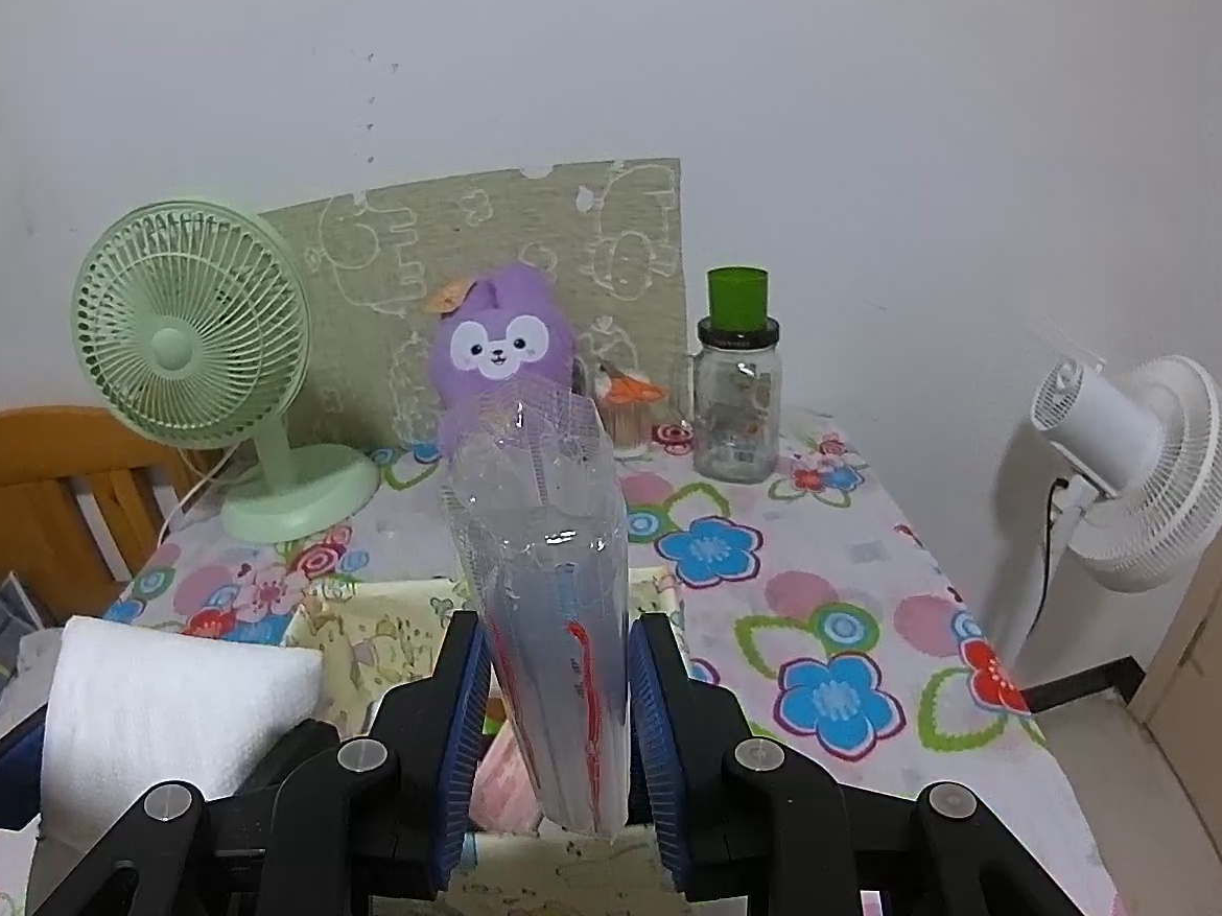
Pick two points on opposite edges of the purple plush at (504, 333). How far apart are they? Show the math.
True size ≈ 13.1 cm
Opposite edges: (430, 350), (567, 319)
Size in pixels = √((567 - 430)² + (350 - 319)²) = 140 px
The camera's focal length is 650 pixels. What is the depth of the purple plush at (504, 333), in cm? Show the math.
Distance = focal length × true size / size in pixels = 650 × 13.1 / 140 = 60.8 cm
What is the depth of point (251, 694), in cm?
10.9
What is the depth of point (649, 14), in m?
0.498
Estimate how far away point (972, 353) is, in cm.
64.7
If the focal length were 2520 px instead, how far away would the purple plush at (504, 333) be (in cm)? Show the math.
Distance = focal length × true size / size in pixels = 2520 × 13.1 / 140 = 235.8 cm
